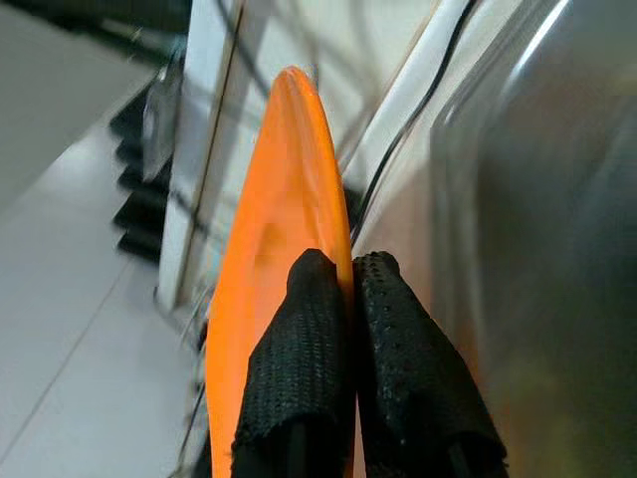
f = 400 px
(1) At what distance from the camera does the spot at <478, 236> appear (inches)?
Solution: About 9.4 in.
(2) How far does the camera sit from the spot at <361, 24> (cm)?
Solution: The camera is 37.0 cm from the spot at <361, 24>.
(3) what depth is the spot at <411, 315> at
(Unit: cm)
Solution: Close to 7.0 cm.
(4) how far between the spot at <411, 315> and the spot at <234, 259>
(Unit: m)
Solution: About 0.201 m apart.
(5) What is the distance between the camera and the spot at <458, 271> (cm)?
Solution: The camera is 22.8 cm from the spot at <458, 271>.
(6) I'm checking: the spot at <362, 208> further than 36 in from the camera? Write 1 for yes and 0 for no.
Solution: 0
